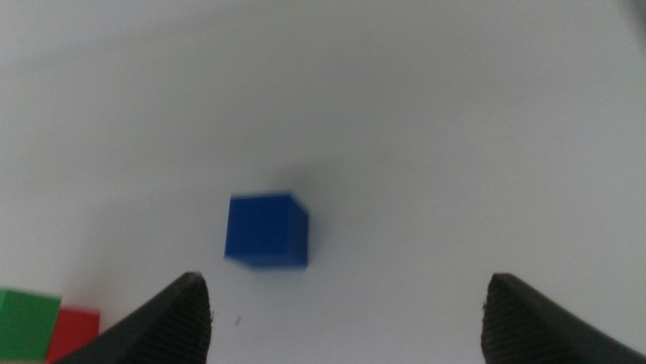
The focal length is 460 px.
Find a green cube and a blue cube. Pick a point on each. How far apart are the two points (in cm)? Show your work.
Green cube: pixel (27, 308), depth: about 31.6 cm
Blue cube: pixel (267, 216), depth: about 34.3 cm
Offset in the image plane: about 17.4 cm
Depth offset = 34.3 - 31.6 = 2.7 cm
Distance = sqrt(offset in the image plane^2 + depth offset^2) = sqrt(17.4^2 + 2.7^2) = 17.6 cm
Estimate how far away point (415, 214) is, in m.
0.363
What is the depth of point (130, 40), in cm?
54.0
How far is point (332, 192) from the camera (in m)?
0.390
